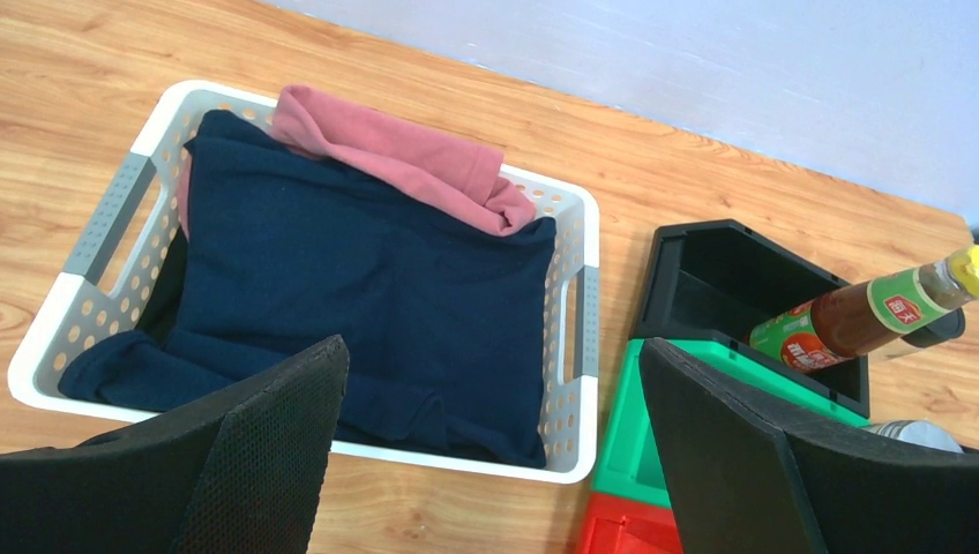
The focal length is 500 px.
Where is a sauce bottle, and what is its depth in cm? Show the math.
Pixel: (847, 322)
Edges: (860, 284), (880, 345)
Apparent size = √((880 − 860)² + (345 − 284)²) = 64 px
Physical size ≈ 4.6 cm
Distance = focal length × physical size ÷ apparent size = 500 × 4.6 ÷ 64 = 35.9 cm
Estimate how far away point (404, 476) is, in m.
0.334
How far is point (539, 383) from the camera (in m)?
0.340
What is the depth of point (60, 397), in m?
0.230
